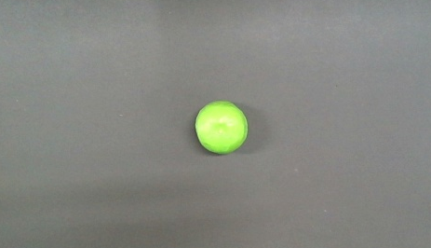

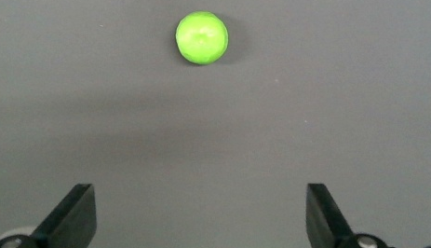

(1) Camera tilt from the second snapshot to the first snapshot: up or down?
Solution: Up
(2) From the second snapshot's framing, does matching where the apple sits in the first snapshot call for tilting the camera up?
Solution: Yes
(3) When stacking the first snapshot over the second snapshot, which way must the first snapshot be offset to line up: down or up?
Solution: Up
